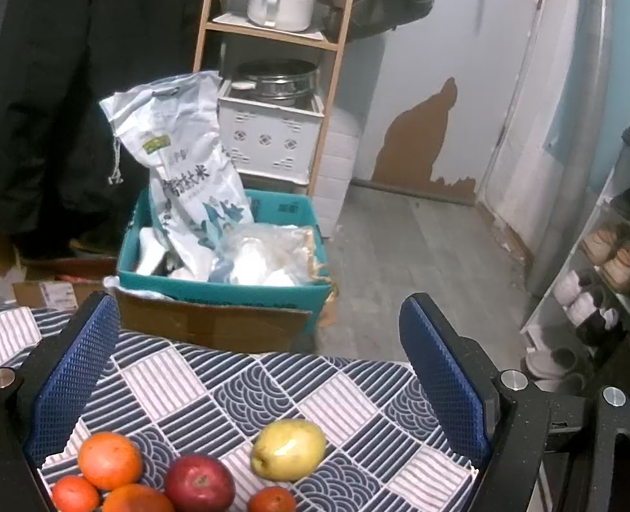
Query: As seen in the photo, which lies farther from the camera: the spot at [438, 270] or the spot at [474, 198]?
A) the spot at [438, 270] B) the spot at [474, 198]
Result: B
Query: Which is at less depth: the spot at [583, 111] or the spot at [489, 255]?
A) the spot at [489, 255] B) the spot at [583, 111]
Result: B
Query: Figure out whether the spot at [334, 21] or the spot at [126, 29] is nearer the camera.
A) the spot at [126, 29] B) the spot at [334, 21]
Result: A
